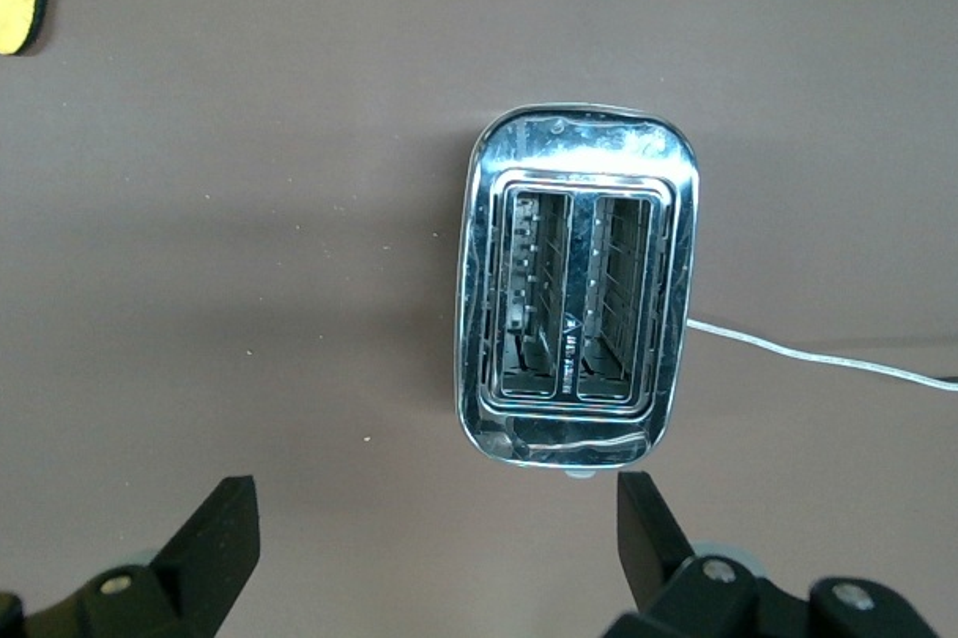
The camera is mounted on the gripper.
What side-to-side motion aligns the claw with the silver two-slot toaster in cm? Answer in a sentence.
Lining my fingers up with the silver two-slot toaster takes a sideways move of 8.3cm to the right.
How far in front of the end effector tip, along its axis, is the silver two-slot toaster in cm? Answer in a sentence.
Along the gripper's pointing direction, the silver two-slot toaster lies ahead of the fingertips by 24.8cm.
